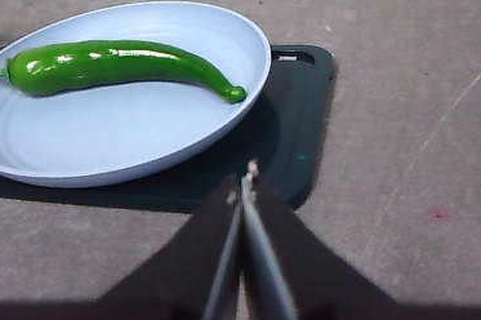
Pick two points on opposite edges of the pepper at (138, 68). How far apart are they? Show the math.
Physical size ≈ 14.3 cm
Edge pixels: (6, 64), (221, 72)
Size in the image = √((221 − 6)² + (72 − 64)²) = 215 px
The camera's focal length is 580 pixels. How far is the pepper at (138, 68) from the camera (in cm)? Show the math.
Distance = focal length × physical size ÷ size in the image = 580 × 14.3 ÷ 215 = 38.6 cm
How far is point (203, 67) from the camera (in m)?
0.369
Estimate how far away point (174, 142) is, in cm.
33.8
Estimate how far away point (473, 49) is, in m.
0.395
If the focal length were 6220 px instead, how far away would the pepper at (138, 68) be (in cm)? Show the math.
Distance = focal length × physical size ÷ size in the image = 6220 × 14.3 ÷ 215 = 413.7 cm
